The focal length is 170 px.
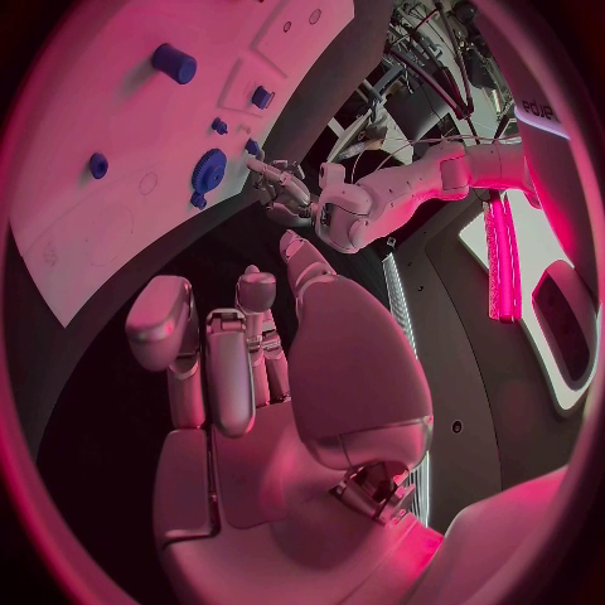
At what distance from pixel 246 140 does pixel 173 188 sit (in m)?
0.145

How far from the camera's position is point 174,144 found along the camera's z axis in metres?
0.122

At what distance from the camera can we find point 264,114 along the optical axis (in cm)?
20.5

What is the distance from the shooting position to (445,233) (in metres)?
1.889

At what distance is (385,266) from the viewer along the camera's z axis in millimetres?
2894

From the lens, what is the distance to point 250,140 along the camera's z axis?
0.782ft

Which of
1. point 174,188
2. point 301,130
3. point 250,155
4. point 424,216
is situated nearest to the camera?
point 174,188

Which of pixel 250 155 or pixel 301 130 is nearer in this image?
pixel 250 155

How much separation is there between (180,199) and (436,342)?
195.4 cm

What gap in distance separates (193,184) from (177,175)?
35 mm

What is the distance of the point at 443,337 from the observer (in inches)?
50.76

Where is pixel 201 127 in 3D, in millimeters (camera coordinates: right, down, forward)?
(-112, -162, 138)

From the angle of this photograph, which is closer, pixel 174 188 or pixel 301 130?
pixel 174 188

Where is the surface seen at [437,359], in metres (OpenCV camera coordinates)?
(1.303, 0.427, 1.232)

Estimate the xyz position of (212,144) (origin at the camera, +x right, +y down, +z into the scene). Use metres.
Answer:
(-0.115, -0.171, 0.175)

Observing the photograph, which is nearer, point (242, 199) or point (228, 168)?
point (228, 168)

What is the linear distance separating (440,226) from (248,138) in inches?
121.80

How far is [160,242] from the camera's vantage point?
0.706 ft

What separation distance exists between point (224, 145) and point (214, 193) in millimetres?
88

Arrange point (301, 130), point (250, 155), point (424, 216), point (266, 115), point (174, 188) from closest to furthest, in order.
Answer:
point (174, 188) → point (266, 115) → point (250, 155) → point (301, 130) → point (424, 216)

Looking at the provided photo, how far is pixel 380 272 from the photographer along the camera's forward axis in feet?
8.627

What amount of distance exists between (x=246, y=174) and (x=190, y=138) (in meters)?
0.210

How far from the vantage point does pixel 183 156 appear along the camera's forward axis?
5.76 inches
